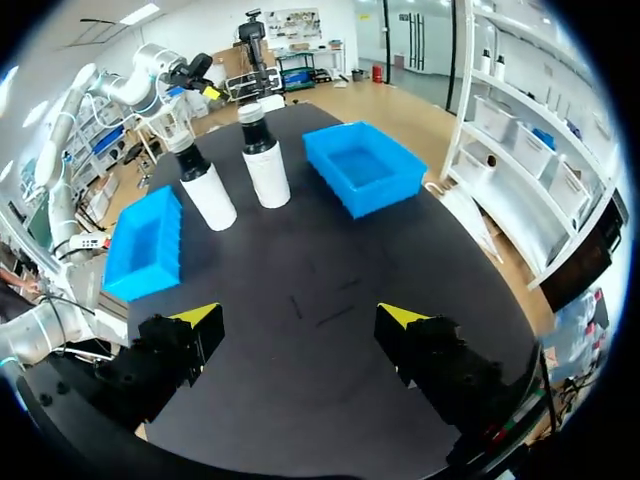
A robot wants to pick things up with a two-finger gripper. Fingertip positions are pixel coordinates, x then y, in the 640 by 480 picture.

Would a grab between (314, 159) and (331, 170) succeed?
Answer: No

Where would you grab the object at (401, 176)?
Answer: [[309, 168], [336, 162]]

